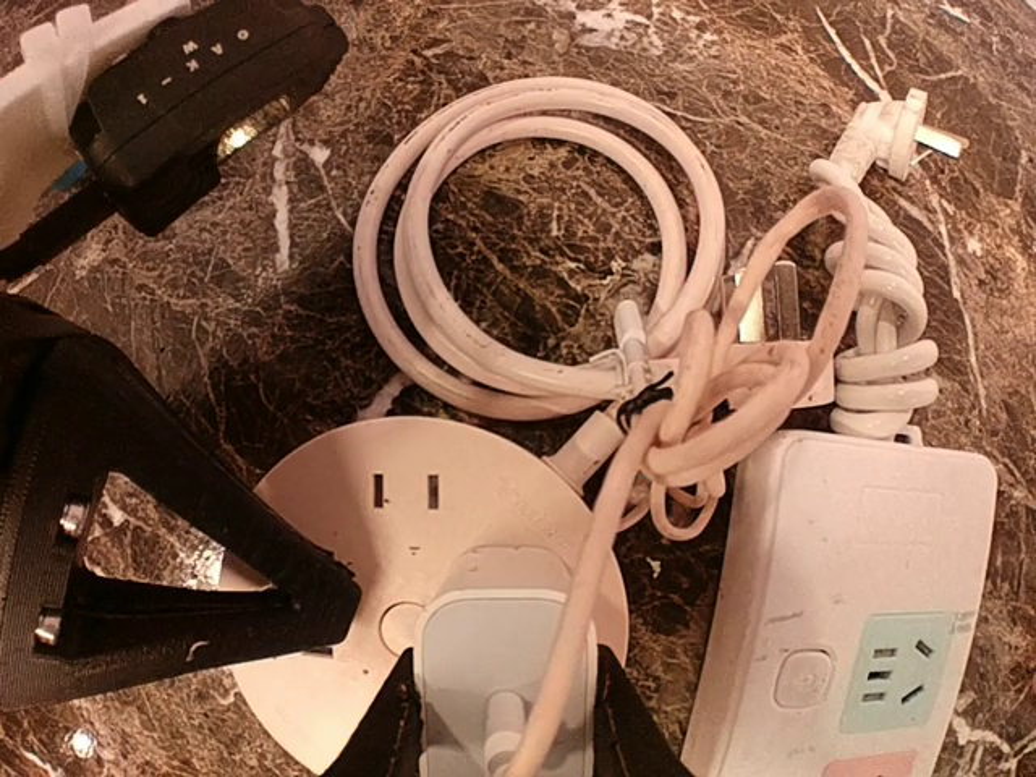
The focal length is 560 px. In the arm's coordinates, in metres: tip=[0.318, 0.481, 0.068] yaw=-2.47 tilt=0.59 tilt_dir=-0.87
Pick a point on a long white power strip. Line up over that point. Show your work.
Long white power strip: pixel (853, 567)
Going straight down, the gripper lands at: (505, 670)
Error right in the image ≈ 0.085 m
Error up in the image ≈ 0.010 m
Image right, in the arm's axes = (cos(yaw), sin(yaw)) = (cos(-2.47), sin(-2.47)) = (-0.783, -0.622)
Image up, in the arm's axes = (-sin(yaw), cos(yaw)) = (0.622, -0.783)
Move = error right · image right + error up · image up = 0.085 · (-0.783, -0.622) + 0.010 · (0.622, -0.783) = (-0.060, -0.061) m
Goal = tip + move = (0.318, 0.481) + (-0.060, -0.061) = (0.258, 0.420) m
Length of the move = √((-0.060)² + (-0.061)²) = 0.086 m
Lined up before the move (within 0.02 m)? 0.086 ≥ 0.02, so no
